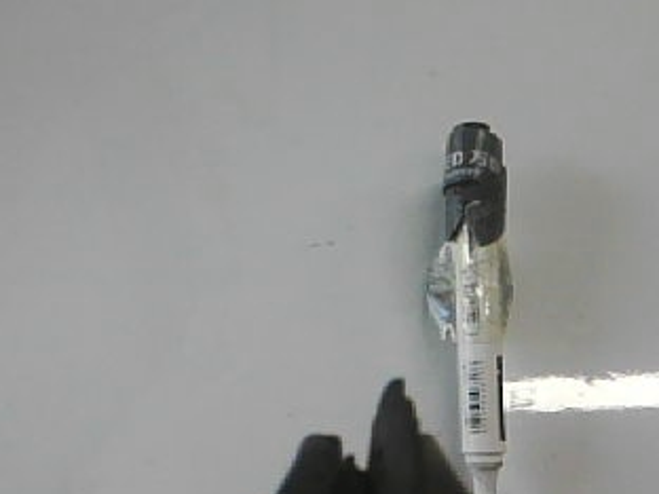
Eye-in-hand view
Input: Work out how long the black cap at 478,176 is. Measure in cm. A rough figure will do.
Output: 4 cm
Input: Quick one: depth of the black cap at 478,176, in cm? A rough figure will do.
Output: 34 cm
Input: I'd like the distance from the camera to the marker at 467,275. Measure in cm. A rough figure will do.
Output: 34 cm
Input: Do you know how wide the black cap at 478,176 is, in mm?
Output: 21 mm
